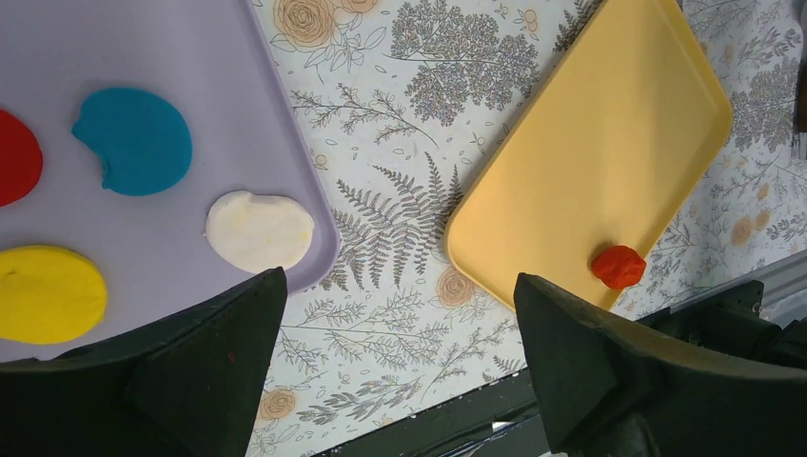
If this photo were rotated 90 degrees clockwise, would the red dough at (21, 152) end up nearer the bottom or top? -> top
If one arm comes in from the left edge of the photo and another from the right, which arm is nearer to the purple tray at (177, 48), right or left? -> left
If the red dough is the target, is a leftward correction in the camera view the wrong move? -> no
